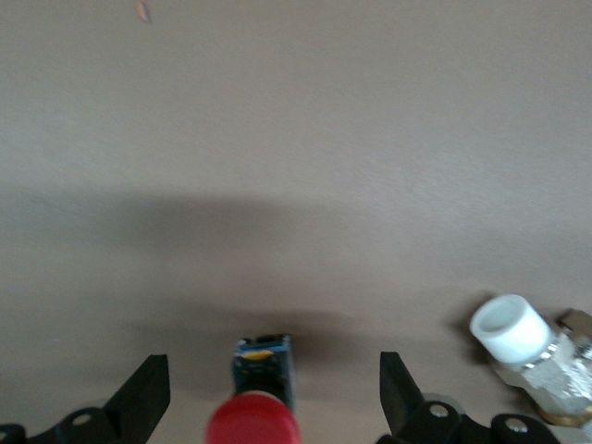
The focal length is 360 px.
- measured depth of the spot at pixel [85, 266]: 8 inches.
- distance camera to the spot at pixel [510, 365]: 8 inches.
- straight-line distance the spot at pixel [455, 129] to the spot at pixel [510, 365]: 5 inches.
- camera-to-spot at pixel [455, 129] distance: 8 inches.
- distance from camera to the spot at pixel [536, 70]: 8 inches.
